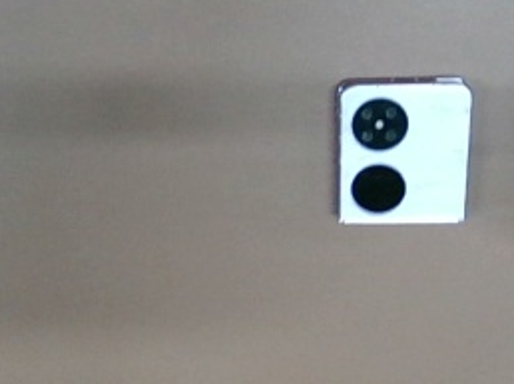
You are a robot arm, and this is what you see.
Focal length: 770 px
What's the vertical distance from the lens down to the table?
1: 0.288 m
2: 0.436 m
2
